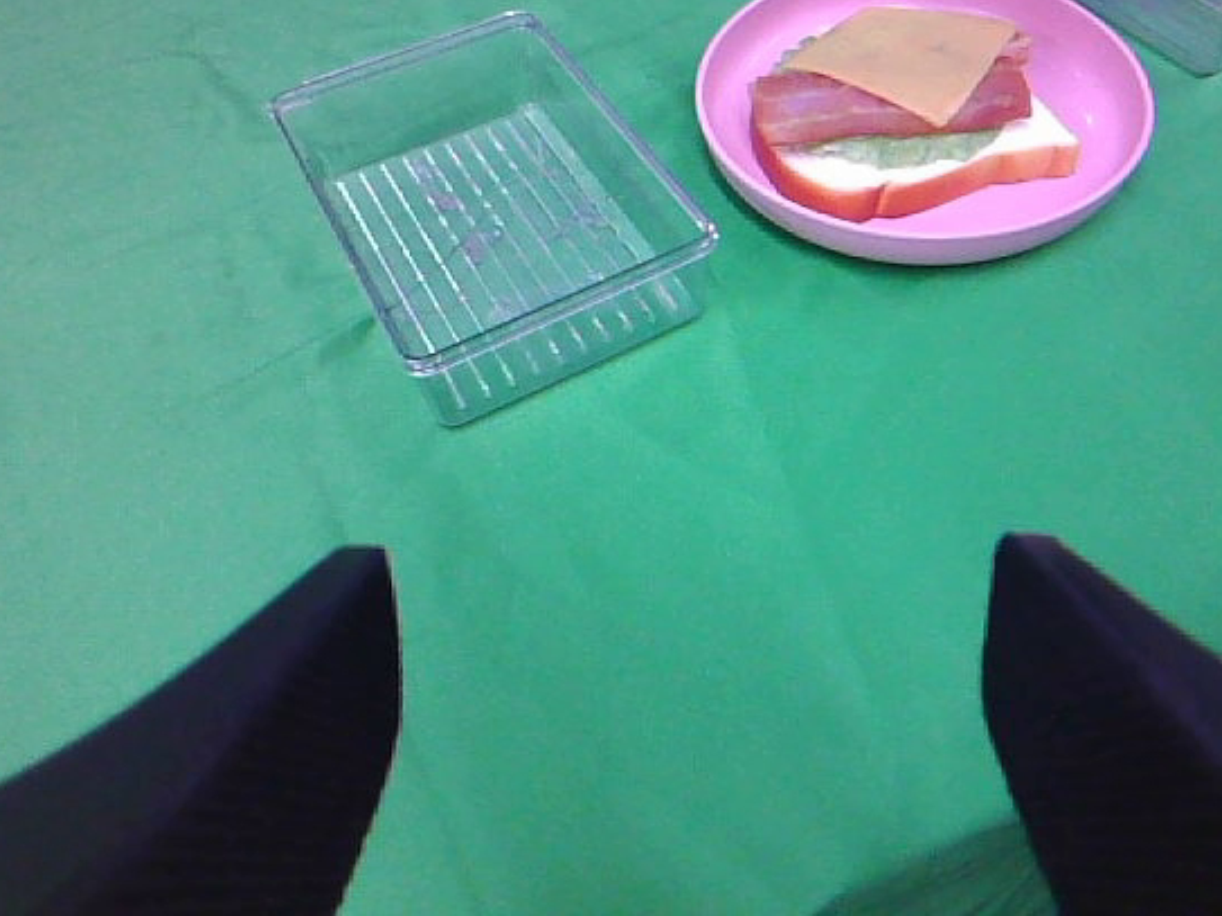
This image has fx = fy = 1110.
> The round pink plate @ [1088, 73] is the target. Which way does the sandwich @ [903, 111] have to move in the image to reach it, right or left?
right
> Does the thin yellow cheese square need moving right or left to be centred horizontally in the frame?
left
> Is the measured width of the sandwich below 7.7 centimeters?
nope
